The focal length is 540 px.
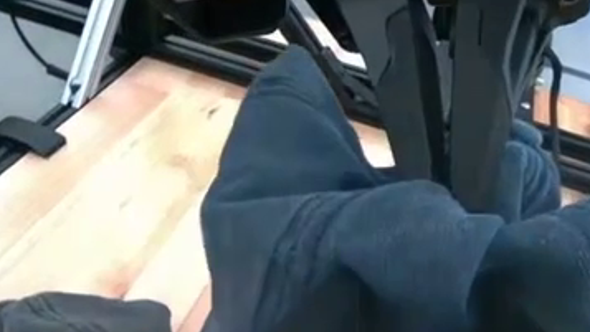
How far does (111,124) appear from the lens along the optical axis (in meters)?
0.53

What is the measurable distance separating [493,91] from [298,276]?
0.06m

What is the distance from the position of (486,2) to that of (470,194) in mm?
42

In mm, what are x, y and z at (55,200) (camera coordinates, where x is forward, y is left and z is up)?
(452, 185, -28)

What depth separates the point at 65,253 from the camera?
415 millimetres

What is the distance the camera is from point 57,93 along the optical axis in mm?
633

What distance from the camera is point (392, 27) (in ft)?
0.40

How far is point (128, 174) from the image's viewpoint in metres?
0.48

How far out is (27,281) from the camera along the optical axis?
395 mm

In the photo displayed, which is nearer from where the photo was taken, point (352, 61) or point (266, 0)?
point (266, 0)

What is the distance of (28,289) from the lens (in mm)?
389

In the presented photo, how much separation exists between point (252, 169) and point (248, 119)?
0.01 metres

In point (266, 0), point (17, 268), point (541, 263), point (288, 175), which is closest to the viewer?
point (541, 263)

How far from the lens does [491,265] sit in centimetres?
9.3

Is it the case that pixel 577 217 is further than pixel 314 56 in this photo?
No

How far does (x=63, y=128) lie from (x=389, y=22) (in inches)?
17.90

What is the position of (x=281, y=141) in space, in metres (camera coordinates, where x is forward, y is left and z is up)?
(0.129, 0.003, 0.006)

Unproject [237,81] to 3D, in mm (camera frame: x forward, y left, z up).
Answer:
(594, 59, 89)

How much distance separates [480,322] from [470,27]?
0.06 m

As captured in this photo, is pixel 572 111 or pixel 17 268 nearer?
pixel 17 268

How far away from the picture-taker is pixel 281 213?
0.11 meters

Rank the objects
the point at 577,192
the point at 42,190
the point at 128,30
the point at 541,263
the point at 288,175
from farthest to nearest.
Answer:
the point at 128,30 → the point at 577,192 → the point at 42,190 → the point at 288,175 → the point at 541,263

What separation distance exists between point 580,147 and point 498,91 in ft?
1.65
